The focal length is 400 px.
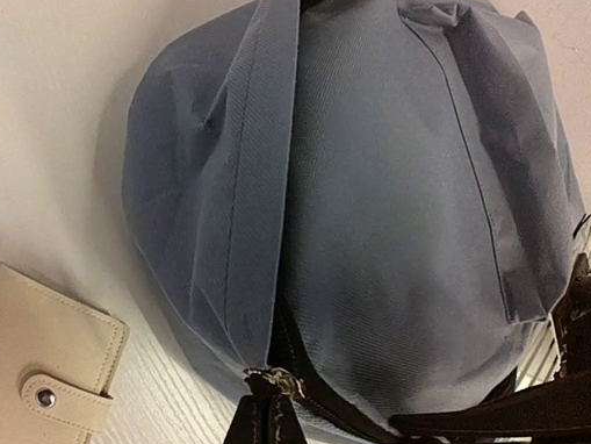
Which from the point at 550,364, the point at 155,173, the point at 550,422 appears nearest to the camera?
the point at 550,422

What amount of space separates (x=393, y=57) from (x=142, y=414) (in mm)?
242

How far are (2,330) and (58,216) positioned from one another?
0.070m

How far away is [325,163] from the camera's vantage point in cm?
15.7

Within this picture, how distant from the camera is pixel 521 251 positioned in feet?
0.764

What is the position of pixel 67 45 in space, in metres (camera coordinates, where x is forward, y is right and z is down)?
(0.206, -0.144, -0.112)

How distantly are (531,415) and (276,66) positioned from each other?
15.2 centimetres

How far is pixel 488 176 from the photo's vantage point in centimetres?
22.9

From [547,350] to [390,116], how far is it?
0.459 metres

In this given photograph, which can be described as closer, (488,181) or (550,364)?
(488,181)

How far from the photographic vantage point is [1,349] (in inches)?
5.86

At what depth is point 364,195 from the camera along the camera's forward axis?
6.48 inches

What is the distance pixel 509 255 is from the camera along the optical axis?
231 mm

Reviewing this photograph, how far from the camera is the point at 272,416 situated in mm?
82

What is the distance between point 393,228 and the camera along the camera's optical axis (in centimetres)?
17.2

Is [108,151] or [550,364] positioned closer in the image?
[108,151]

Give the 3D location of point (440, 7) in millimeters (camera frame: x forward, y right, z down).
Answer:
(221, 97, -138)

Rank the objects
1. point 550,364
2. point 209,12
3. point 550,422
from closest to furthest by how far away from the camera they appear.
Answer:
1. point 550,422
2. point 209,12
3. point 550,364

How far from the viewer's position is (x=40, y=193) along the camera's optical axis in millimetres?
187

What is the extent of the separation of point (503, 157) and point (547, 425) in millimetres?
172

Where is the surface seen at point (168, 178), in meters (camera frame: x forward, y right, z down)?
(0.167, -0.056, -0.019)

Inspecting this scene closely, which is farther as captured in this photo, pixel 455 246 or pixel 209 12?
pixel 209 12

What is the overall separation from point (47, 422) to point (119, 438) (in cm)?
4.6
